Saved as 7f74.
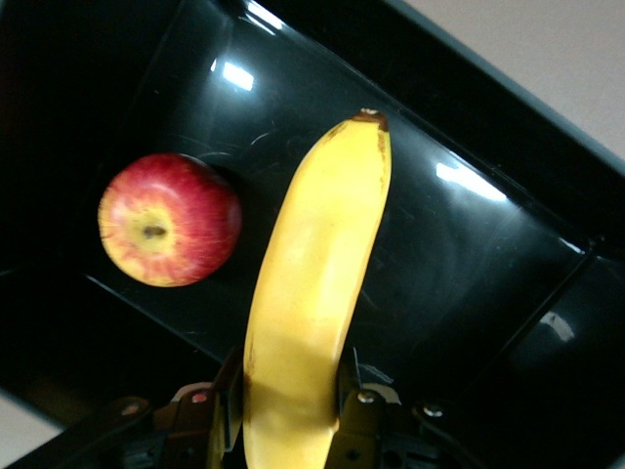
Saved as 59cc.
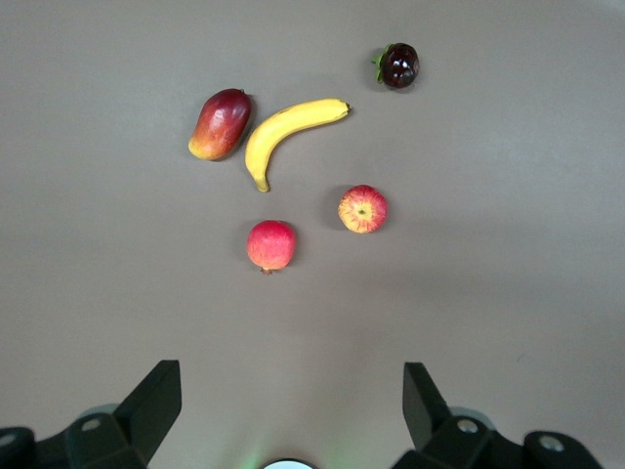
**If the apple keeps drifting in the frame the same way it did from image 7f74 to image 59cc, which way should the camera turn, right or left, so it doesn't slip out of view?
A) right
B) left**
A

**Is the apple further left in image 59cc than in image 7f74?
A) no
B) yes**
A

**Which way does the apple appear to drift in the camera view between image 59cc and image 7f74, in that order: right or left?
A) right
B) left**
B

